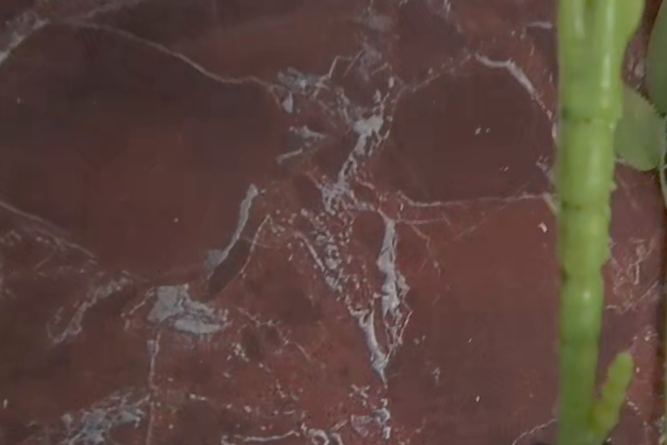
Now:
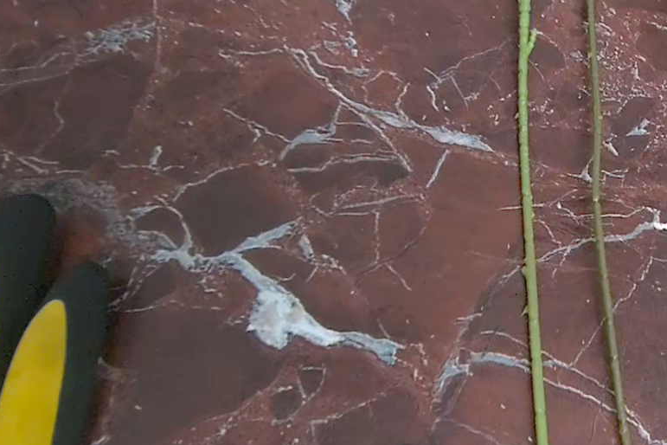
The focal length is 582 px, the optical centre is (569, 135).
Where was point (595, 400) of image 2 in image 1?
out of view
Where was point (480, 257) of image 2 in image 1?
out of view
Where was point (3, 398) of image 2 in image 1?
out of view
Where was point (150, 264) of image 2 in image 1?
out of view
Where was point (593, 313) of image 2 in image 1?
out of view
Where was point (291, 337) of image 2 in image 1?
out of view
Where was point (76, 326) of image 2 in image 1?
out of view
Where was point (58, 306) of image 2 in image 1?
out of view
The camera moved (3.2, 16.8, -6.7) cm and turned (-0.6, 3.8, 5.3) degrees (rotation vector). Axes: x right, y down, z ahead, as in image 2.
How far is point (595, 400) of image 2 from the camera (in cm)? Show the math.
In image 1: out of view, so can't triangulate
Depth ≈ 28.0 cm
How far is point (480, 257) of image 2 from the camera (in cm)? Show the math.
In image 1: out of view, so can't triangulate
Depth ≈ 29.1 cm
